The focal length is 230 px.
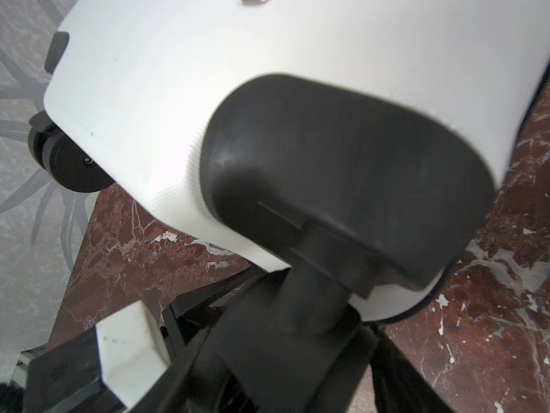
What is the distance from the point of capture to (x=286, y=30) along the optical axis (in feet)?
0.243

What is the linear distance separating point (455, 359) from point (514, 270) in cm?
9.1

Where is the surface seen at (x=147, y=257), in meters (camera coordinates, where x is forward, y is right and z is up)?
(0.389, -0.206, -0.078)

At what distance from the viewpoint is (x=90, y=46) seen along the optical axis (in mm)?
152

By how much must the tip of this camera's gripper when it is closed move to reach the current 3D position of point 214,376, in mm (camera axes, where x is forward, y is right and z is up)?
(-22, -22, 3)

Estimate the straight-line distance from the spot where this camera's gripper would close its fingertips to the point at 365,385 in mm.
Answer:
190

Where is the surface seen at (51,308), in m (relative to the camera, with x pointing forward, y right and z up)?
(0.488, -0.446, -0.192)

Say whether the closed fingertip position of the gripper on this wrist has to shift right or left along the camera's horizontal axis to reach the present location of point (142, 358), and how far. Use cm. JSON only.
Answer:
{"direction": "left", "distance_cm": 6.2}

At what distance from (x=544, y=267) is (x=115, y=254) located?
564 millimetres

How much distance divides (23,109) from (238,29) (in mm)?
574

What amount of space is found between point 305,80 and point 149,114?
70mm

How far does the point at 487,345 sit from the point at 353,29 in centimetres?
26.3

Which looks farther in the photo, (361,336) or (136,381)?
(136,381)

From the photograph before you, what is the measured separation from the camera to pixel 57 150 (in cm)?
19.8

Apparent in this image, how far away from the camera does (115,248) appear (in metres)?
0.427

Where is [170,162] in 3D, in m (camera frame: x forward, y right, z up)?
(0.082, -0.036, 0.014)

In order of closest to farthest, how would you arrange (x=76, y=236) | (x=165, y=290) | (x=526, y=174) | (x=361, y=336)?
(x=361, y=336) < (x=526, y=174) < (x=165, y=290) < (x=76, y=236)

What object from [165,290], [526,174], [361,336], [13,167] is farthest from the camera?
[13,167]

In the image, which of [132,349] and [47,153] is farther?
[47,153]

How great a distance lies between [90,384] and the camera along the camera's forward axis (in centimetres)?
9.6

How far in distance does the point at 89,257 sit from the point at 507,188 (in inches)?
24.61

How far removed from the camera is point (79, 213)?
1.707 ft

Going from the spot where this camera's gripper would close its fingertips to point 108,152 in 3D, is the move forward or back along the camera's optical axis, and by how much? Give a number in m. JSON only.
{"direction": "forward", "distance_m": 0.018}

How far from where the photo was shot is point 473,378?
0.627 feet

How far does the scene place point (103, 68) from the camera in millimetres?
134

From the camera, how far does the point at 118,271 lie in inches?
16.08

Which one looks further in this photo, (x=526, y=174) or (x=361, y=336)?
(x=526, y=174)
